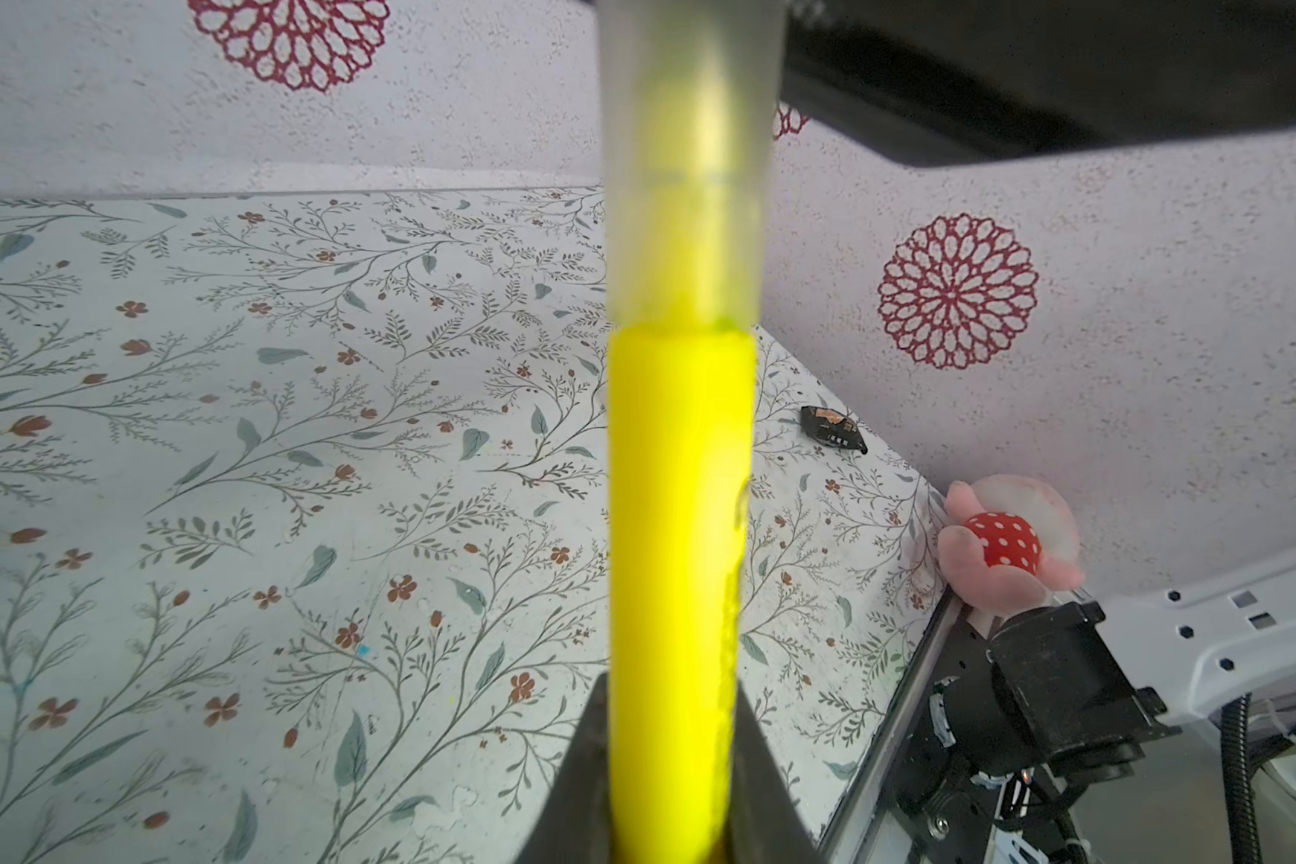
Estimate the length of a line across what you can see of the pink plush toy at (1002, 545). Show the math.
Actual span ~ 14.9 cm
Edges: (938, 554), (1078, 535)
Apparent span = sqrt((1078 - 938)**2 + (554 - 535)**2) = 141 px
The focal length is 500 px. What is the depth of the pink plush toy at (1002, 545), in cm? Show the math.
Depth = focal length * actual span / apparent span = 500 * 14.9 / 141 = 52.8 cm
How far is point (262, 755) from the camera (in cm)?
24.6
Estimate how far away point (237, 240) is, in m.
0.452
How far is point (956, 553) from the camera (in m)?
0.491
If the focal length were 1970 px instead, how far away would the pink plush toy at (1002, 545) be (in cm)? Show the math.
Depth = focal length * actual span / apparent span = 1970 * 14.9 / 141 = 208.2 cm
